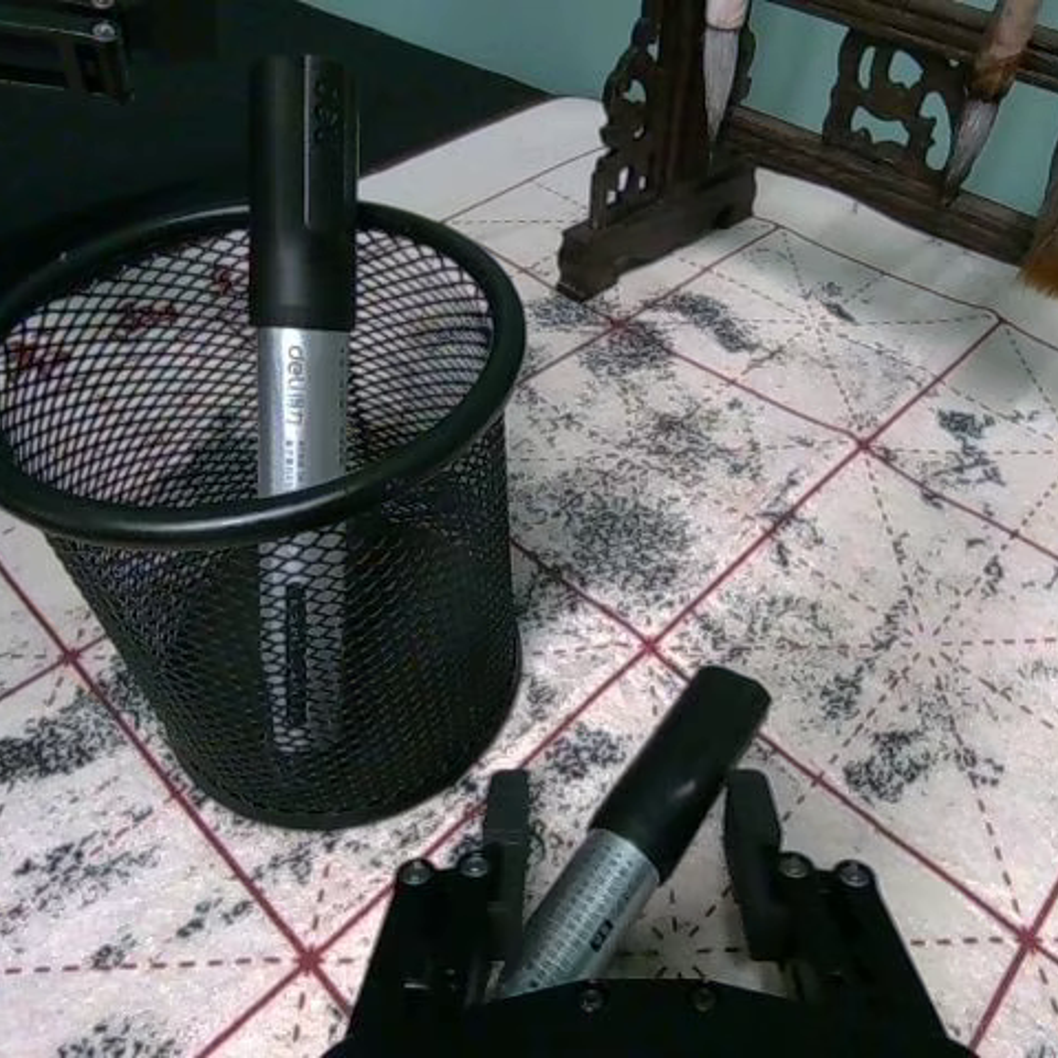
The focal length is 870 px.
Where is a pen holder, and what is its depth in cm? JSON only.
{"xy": [100, 391], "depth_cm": 17.1}
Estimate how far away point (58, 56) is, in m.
0.200
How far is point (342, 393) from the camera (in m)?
0.161
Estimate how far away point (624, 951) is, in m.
0.169
